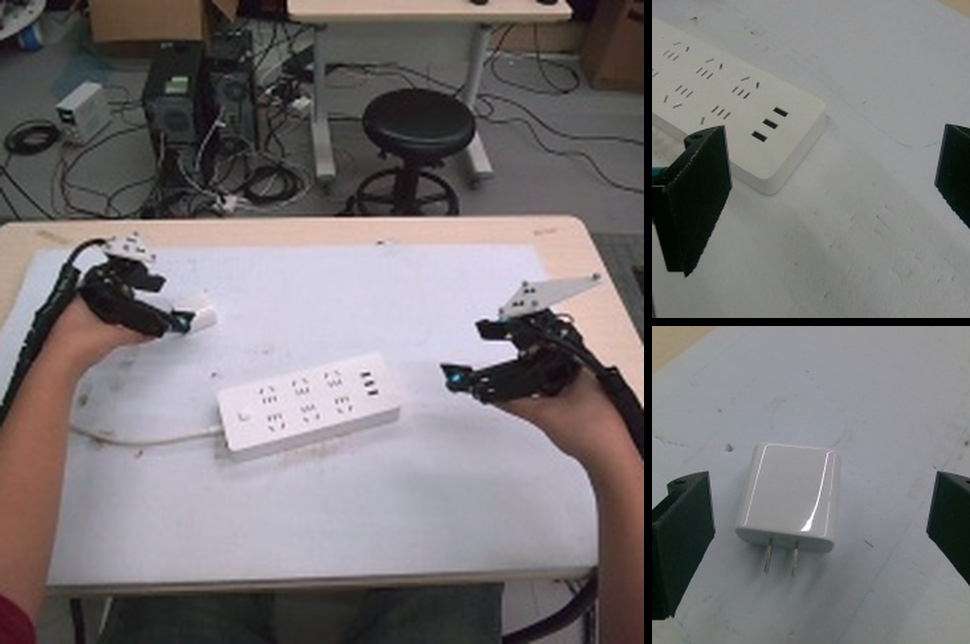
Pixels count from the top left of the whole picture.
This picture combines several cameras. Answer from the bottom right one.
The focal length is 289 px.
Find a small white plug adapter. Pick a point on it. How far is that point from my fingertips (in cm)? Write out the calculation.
Where the fingertips would meet: at (819, 504), depth ~ 11.4 cm
Small white plug adapter: at (790, 500), depth ~ 13.6 cm
Forward = object depth - fingertip depth = 13.6 - 11.4 = 2.2 cm
Right of the fingertips ~ -1.2 cm
Down from the fingertips ~ 0.0 cm
Straight-line distance = sqrt(forward**2 + right**2 + down**2) = sqrt(2.2**2 + (-1.2)**2 + 0.0**2) = 2.5 cm
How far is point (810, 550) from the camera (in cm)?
14.4
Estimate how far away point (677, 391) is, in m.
0.205
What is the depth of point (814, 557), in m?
0.150
